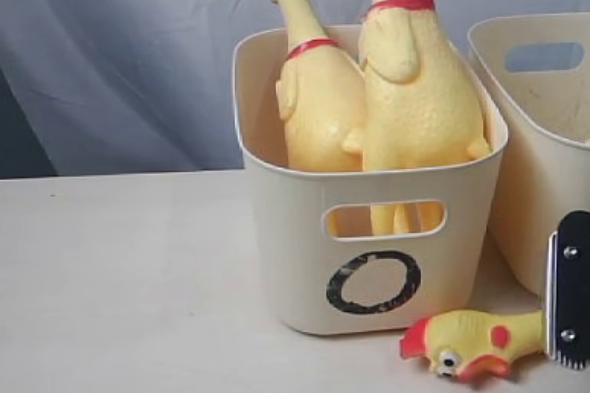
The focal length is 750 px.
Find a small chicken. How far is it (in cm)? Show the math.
Position in the image: (464, 343)
Endpoints: (471, 311), (471, 380)
Apparent span = 380 - 311 = 69 px
Physical span: about 4.6 cm
Distance from the camera = focal length * physical span / apparent span = 750 * 4.6 / 69 = 50.0 cm
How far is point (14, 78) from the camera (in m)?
0.94
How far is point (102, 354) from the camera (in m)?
0.53
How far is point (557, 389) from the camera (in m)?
0.51
